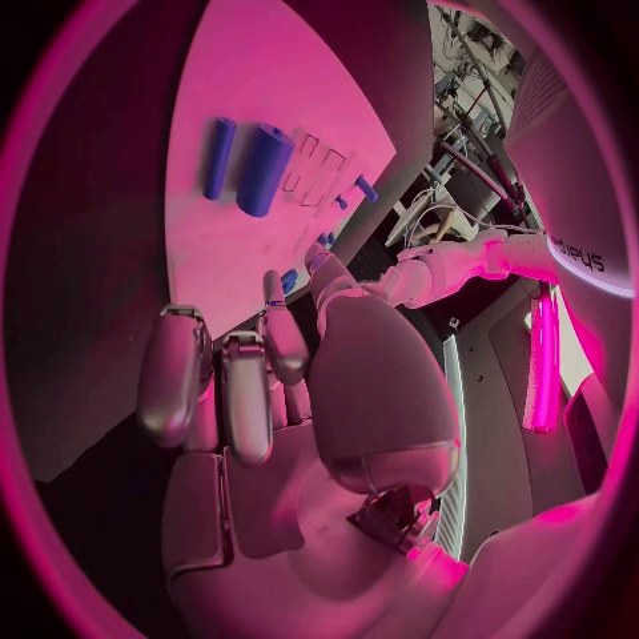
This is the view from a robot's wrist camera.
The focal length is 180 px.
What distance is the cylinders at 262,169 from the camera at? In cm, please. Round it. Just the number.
11

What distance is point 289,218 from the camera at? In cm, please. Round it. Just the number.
24

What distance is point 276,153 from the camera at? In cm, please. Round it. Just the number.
11

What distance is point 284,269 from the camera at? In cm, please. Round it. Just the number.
35

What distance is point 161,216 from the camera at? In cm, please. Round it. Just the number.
10

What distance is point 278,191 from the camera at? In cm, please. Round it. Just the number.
18

